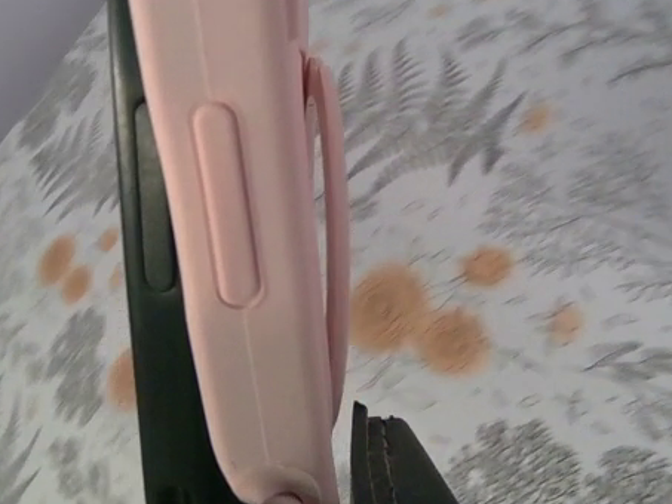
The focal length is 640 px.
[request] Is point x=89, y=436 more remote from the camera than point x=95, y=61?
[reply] no
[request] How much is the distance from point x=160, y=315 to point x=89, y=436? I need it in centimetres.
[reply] ~37.1 cm
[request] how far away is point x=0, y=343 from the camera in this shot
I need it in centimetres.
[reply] ~48.0 cm
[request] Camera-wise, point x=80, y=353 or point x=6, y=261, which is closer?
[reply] point x=80, y=353
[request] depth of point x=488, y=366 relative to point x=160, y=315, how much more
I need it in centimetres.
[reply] ~22.0 cm
